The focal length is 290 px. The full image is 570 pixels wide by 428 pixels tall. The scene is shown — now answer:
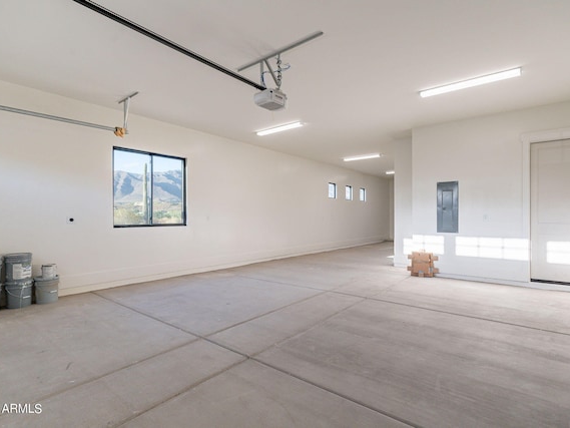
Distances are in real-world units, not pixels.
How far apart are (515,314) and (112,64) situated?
640cm

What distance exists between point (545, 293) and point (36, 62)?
8.61 m

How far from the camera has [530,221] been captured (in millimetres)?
5511

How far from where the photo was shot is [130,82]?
4.50 meters

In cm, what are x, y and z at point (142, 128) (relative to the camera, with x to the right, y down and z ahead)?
(-292, -176, 608)

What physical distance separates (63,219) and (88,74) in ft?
8.02

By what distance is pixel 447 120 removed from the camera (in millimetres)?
6237

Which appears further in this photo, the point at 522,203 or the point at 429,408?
the point at 522,203

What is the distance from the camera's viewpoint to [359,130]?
23.3 feet

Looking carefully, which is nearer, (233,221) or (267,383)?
(267,383)

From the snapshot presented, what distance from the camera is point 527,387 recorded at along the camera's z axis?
224 centimetres

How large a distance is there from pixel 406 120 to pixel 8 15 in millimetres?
6324

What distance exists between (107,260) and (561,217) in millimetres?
8457

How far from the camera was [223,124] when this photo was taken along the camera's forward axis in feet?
21.7

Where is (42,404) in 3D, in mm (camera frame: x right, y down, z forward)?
(-1740, 1367, 2138)

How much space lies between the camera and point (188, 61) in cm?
389

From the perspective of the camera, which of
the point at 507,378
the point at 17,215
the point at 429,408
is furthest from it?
the point at 17,215

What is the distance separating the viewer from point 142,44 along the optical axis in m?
3.49

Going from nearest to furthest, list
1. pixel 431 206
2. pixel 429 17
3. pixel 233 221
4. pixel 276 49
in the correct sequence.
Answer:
pixel 429 17, pixel 276 49, pixel 431 206, pixel 233 221

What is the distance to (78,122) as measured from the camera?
5.08 m

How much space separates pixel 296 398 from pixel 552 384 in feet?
6.71

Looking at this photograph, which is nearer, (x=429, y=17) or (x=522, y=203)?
(x=429, y=17)

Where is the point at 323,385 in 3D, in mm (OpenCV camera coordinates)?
(302, 1351, 2306)
